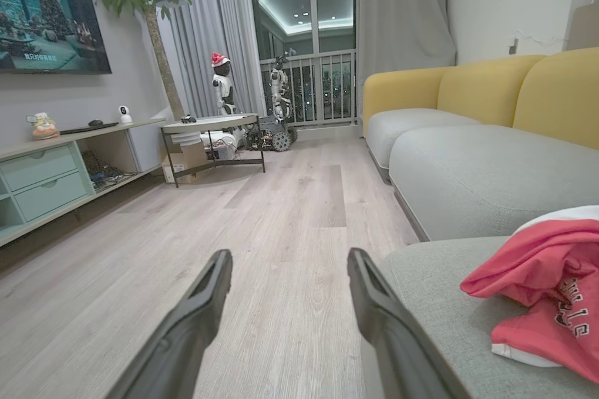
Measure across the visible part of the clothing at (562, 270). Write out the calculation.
Physical span ≈ 14.4 cm
Opposite edges: (562, 210), (562, 365)
Span in pixels = 365 − 210 = 155 px
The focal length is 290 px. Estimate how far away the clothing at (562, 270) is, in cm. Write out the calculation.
Depth = focal length × physical span ÷ span in pixels = 290 × 14.4 ÷ 155 = 26.9 cm
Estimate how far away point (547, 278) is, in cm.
26.0
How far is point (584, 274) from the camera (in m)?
0.251
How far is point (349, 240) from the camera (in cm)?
125.2
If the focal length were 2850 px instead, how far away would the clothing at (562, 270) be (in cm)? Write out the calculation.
Depth = focal length × physical span ÷ span in pixels = 2850 × 14.4 ÷ 155 = 264.8 cm
